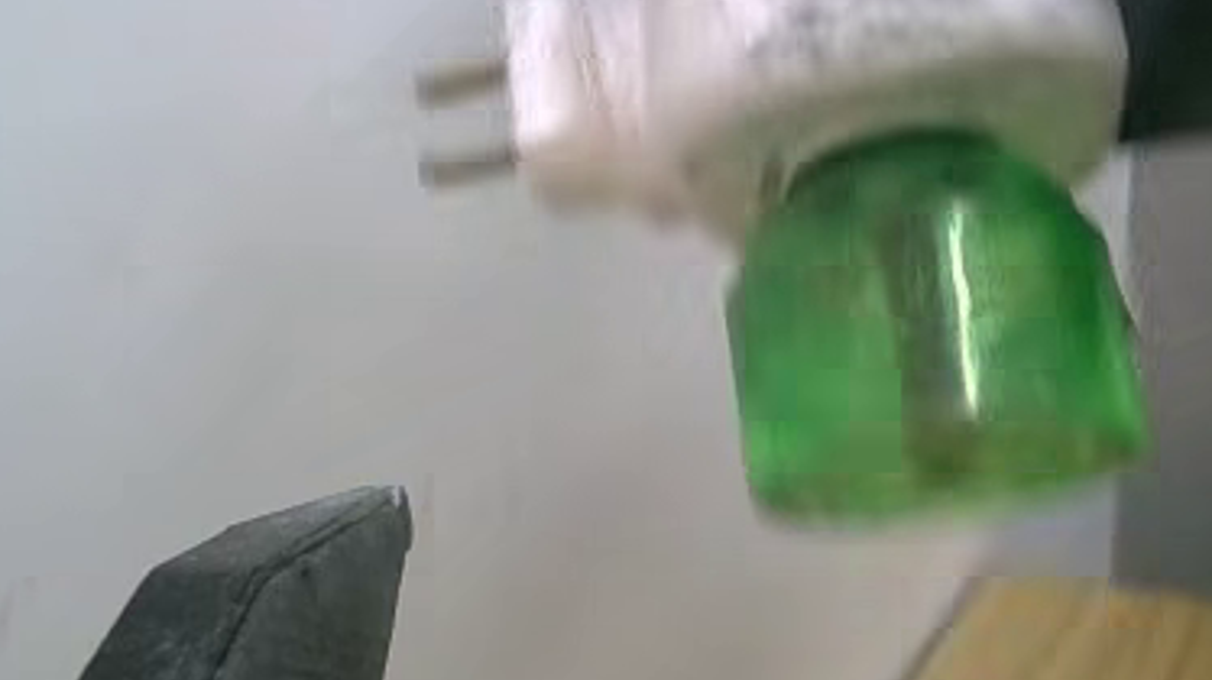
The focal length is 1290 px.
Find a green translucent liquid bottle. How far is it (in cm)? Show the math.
Position in the image: (928, 309)
Edges: (904, 138), (953, 507)
Size in pixels = sqrt((953 - 904)^2 + (507 - 138)^2) = 372 px
Actual size: about 3.2 cm
Depth = focal length * actual size / size in pixels = 1290 * 3.2 / 372 = 11.1 cm
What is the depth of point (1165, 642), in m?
0.463
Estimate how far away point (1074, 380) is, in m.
0.106
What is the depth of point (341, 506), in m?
0.098
